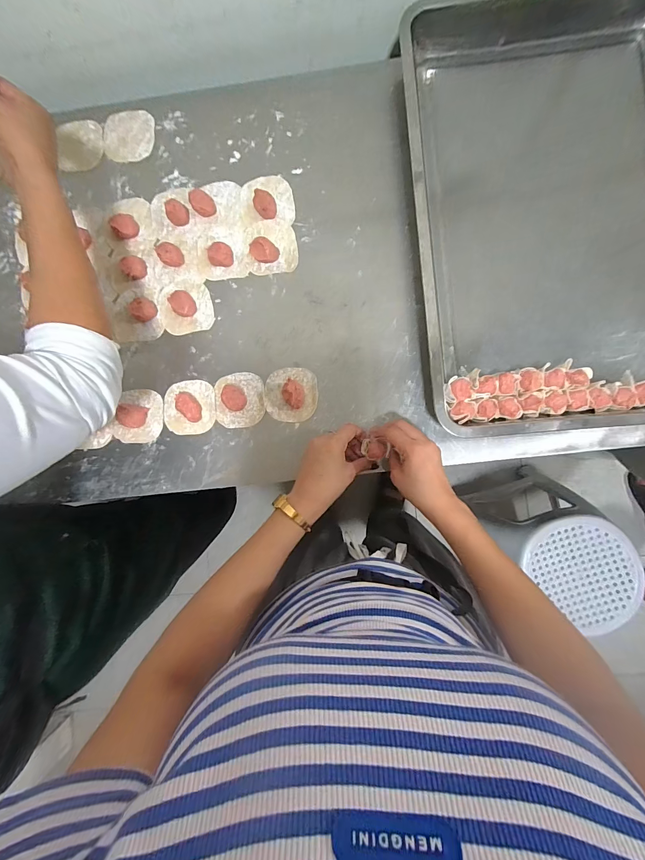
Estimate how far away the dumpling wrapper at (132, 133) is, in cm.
52.8
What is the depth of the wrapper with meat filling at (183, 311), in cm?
49.9
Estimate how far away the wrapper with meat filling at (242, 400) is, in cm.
48.8
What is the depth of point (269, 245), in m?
0.486
